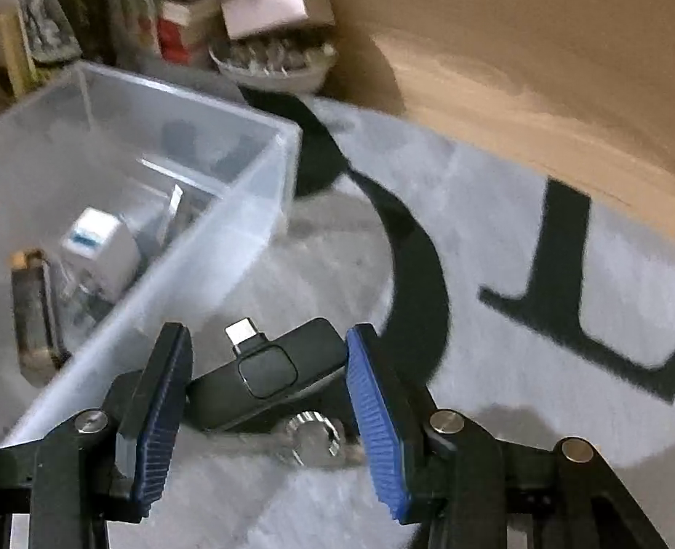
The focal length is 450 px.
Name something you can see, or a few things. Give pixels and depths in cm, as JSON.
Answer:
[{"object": "USB-C plug", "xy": [270, 376], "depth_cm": 12.1}]

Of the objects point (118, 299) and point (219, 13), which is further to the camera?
point (219, 13)

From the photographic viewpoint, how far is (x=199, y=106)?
0.22 metres

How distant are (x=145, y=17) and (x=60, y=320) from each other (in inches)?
10.27

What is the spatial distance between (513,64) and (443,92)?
0.239 ft

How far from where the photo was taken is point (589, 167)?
0.36 metres

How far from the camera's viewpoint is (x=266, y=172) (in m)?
0.21

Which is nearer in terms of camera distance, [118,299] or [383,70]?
[118,299]

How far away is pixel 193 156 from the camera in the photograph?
0.26 meters

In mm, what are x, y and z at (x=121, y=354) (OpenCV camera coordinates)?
(-76, 30, 146)

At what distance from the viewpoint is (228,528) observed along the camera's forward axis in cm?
16.6

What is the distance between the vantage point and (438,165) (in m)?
0.33

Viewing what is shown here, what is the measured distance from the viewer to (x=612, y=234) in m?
0.30

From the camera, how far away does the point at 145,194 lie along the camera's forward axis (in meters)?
0.27

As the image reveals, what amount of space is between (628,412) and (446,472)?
22.4 centimetres

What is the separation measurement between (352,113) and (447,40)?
0.11m

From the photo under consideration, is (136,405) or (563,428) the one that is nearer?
(136,405)

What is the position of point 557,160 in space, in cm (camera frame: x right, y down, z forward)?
(20.8, -9.8, 37.2)
